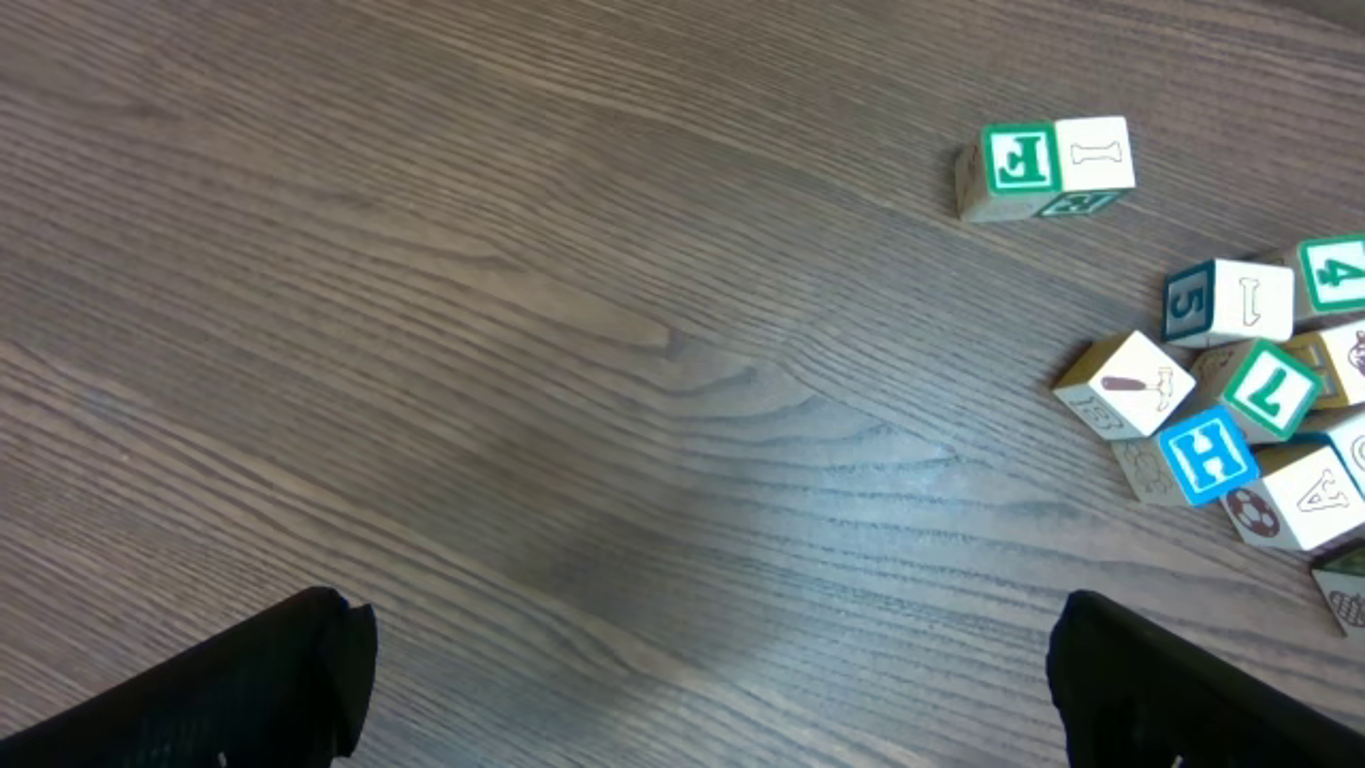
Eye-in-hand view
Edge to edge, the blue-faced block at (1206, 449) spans 0.03 metres.
